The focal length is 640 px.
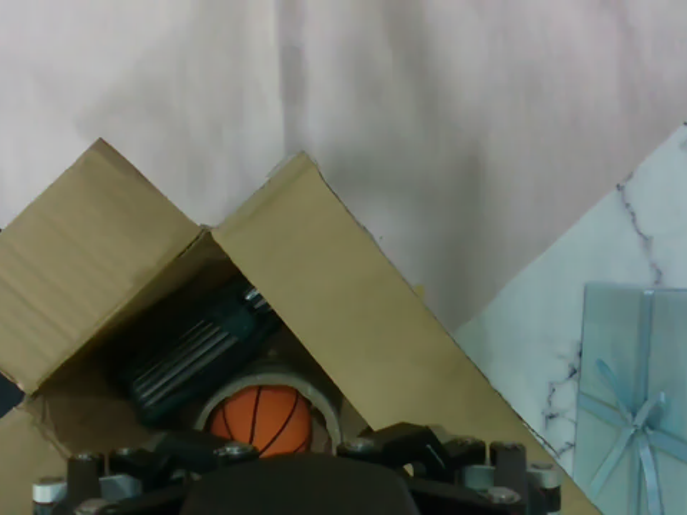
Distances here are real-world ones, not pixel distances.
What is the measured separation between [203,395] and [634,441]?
9.52 inches

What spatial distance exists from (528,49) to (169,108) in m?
0.24

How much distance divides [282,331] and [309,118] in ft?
0.46

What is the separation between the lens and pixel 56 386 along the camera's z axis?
11.78 inches

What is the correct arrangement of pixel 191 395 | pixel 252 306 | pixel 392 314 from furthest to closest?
pixel 252 306 > pixel 191 395 > pixel 392 314

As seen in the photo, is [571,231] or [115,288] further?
[571,231]

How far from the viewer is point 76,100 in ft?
1.35

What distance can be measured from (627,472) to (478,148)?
0.21m

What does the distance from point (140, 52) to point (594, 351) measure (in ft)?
1.14

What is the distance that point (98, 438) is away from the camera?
0.31 metres

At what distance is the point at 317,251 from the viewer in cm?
26.5

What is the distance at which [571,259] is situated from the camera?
43.6 centimetres

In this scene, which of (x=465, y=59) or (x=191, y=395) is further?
(x=465, y=59)

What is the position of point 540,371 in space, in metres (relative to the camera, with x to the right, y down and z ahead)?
(0.129, 0.075, 0.435)

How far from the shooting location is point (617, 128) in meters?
0.44

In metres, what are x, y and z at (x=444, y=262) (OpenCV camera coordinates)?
(0.066, 0.003, 0.430)

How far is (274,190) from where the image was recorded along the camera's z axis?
0.26 metres

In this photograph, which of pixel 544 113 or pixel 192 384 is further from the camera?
pixel 544 113

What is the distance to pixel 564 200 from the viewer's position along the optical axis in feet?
1.43

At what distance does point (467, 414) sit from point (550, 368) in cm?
19.0

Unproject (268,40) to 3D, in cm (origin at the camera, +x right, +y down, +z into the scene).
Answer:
(-4.9, -14.2, 42.2)

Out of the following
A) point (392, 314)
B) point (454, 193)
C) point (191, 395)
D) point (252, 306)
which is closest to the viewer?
point (392, 314)

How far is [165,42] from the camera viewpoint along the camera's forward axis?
41.7 cm
